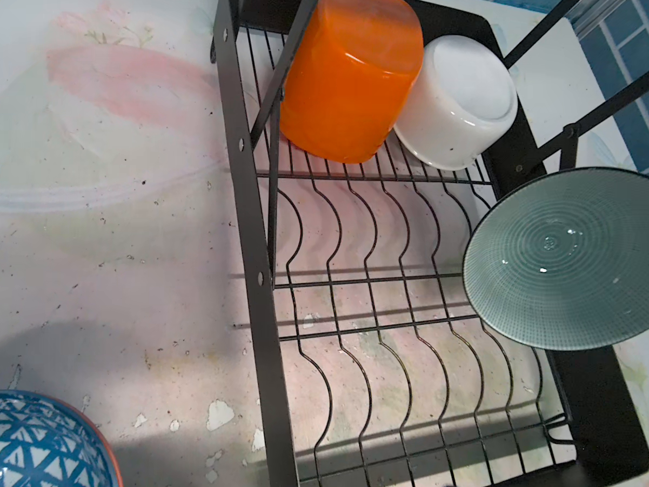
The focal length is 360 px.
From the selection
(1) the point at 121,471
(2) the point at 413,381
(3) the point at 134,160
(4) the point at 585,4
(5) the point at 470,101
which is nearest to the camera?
(1) the point at 121,471

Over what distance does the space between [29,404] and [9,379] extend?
7.4 cm

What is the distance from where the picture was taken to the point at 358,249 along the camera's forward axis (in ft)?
1.096

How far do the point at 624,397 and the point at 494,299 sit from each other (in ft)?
0.476

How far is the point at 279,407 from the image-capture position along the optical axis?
0.667 ft

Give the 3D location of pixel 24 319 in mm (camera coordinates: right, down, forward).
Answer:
(-198, 46, 204)

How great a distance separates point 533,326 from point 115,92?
355mm

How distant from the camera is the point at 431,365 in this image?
12.75 inches

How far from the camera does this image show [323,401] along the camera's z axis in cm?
27.2

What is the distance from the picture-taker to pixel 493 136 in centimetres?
33.6

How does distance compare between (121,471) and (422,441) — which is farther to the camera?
(422,441)

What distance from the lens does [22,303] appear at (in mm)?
207

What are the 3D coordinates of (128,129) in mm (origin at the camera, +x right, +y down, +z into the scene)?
(-163, -88, 287)

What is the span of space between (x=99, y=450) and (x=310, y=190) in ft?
0.824

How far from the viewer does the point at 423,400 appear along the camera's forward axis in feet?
1.012

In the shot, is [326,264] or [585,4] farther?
[585,4]

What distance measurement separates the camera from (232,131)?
0.940 feet

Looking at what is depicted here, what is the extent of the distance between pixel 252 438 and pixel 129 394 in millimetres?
91

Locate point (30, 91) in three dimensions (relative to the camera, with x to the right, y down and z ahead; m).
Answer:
(-0.232, -0.113, 0.262)

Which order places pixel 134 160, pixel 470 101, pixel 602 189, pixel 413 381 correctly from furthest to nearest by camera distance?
pixel 470 101
pixel 413 381
pixel 134 160
pixel 602 189

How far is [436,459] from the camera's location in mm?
295

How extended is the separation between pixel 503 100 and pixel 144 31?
317 millimetres

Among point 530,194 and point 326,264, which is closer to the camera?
point 530,194
